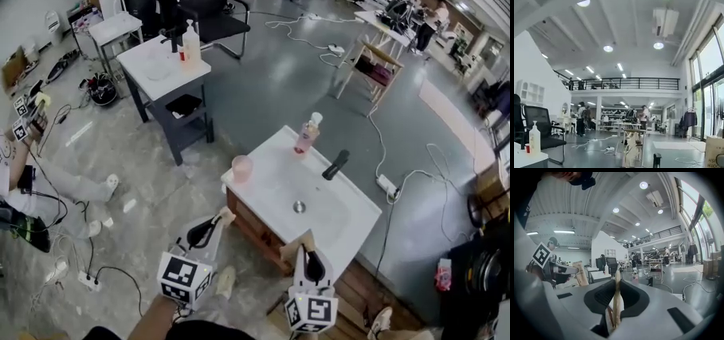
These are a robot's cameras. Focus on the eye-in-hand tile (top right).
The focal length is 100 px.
Looking at the spot at (x=602, y=120) and the spot at (x=537, y=87), the camera sits closer to the spot at (x=537, y=87).
The spot at (x=609, y=133) appears at a camera distance of 4.80 m.
Looking at the spot at (x=680, y=140) and the spot at (x=712, y=110), the camera sits closer to the spot at (x=712, y=110).
The spot at (x=544, y=92) lies at roughly 3.58 m from the camera.
The camera sees the spot at (x=684, y=96) at a depth of 4.95 m.
The spot at (x=680, y=140) and the spot at (x=684, y=96) are 2.48 m apart.
distance from the spot at (x=537, y=87) to the spot at (x=609, y=133) is roughly 3.79 m
